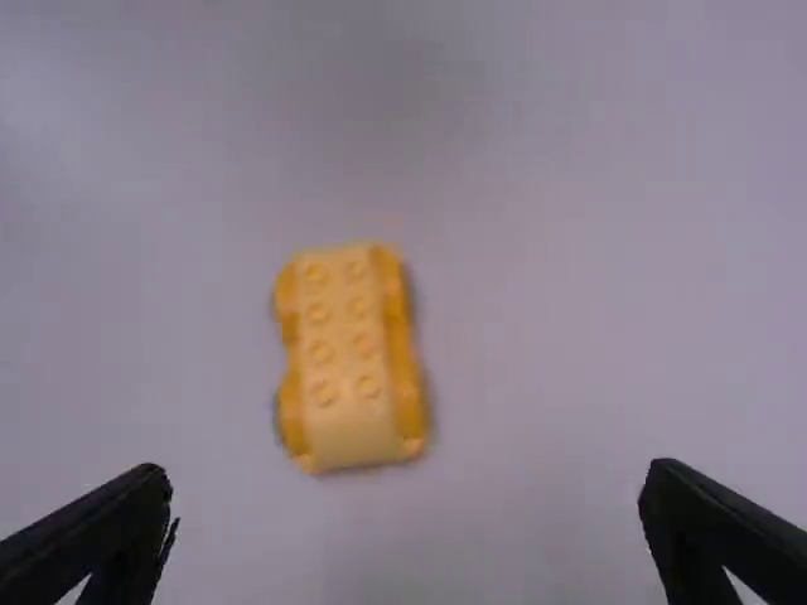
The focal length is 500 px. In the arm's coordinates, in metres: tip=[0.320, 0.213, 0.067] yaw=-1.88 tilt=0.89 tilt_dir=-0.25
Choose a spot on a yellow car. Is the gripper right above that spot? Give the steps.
Yellow car: pixel (347, 358)
Going straight down, the gripper lands at: (428, 515)
Offset right in the image ≈ -0.027 m
Offset up in the image ≈ 0.052 m
Image right, in the arm's axes = (cos(yaw), sin(yaw)) = (cos(-1.88), sin(-1.88)) = (-0.304, -0.953)
Image up, in the arm's axes = (-sin(yaw), cos(yaw)) = (0.953, -0.304)
Move = offset right · image right + offset up · image up = -0.027 · (-0.304, -0.953) + 0.052 · (0.953, -0.304) = (0.058, 0.010) m
Goal = tip + move = (0.320, 0.213) + (0.058, 0.010) = (0.378, 0.223) m
Length of the move = √(0.058² + 0.010²) = 0.059 m
Lined up (within 0.02 m)? 0.059 ≥ 0.02, so no
